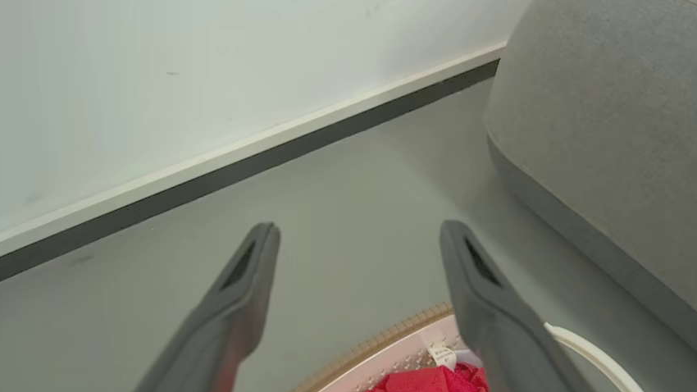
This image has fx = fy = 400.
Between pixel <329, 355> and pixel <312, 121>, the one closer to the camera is pixel <329, 355>.
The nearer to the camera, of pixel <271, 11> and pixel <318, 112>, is pixel <271, 11>.
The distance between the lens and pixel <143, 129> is 0.498 meters.
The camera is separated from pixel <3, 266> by 0.504 meters.
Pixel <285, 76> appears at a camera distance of 0.559 meters.
